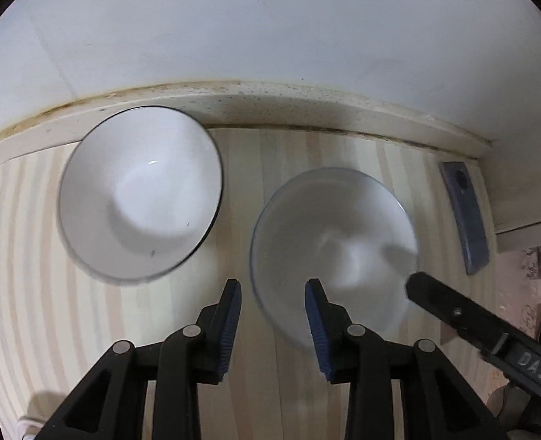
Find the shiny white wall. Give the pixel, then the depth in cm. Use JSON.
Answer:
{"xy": [270, 28], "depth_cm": 12.9}

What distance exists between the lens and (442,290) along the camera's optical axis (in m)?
0.109

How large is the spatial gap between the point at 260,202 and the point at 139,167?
112 millimetres

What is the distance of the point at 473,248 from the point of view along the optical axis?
252 mm

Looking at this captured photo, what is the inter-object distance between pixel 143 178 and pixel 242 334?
6.20 inches

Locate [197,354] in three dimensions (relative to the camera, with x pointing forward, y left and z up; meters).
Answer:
(0.068, 0.024, -0.045)

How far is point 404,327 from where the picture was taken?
21.1 centimetres

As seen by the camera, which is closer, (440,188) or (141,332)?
(141,332)

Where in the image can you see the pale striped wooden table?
[17, 270]

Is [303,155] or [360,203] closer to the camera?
[360,203]

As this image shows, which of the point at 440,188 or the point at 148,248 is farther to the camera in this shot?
the point at 440,188

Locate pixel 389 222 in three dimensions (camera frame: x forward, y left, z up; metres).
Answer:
(0.188, -0.103, -0.002)

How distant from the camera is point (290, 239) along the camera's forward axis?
18.4cm

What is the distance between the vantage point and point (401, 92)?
0.653 ft

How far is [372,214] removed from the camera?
187 mm

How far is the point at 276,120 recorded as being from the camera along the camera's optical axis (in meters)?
0.225

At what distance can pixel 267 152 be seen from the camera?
21.9cm

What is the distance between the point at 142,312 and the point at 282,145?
7.80 inches

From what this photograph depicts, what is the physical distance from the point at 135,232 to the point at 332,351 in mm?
175
